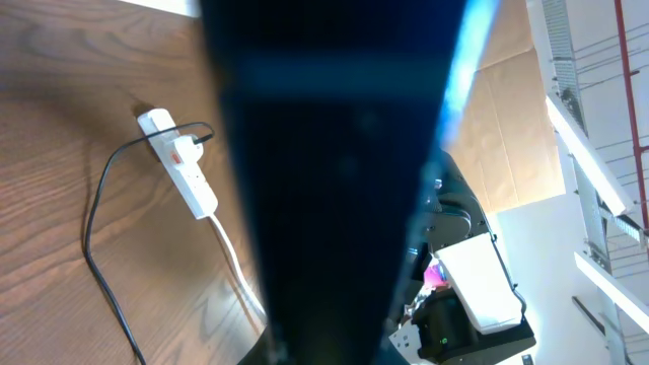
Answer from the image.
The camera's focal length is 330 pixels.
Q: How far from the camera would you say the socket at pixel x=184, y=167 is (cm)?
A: 57
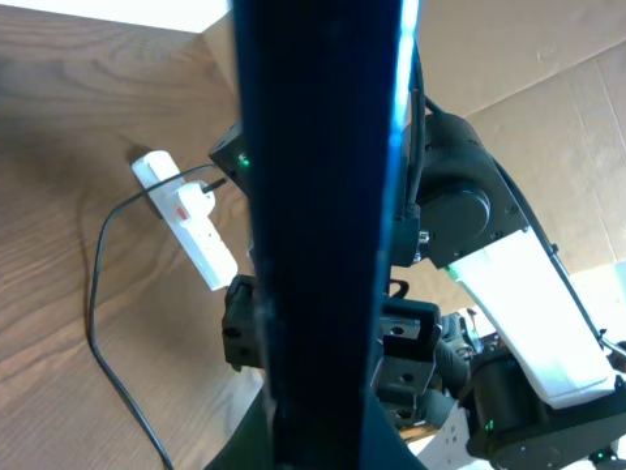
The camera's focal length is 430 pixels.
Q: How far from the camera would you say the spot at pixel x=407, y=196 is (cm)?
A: 21
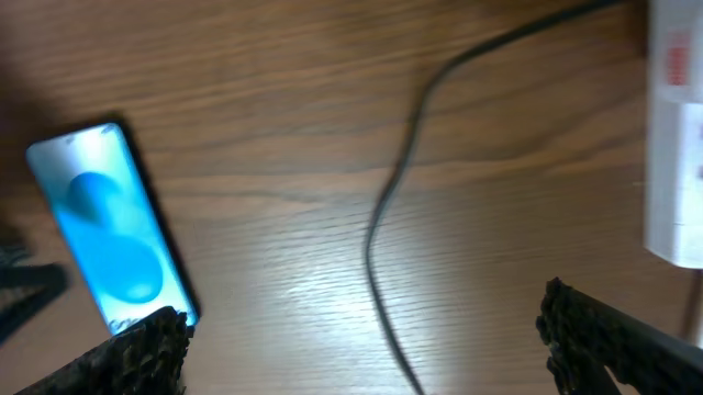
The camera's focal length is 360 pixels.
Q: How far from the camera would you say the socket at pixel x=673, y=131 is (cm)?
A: 19
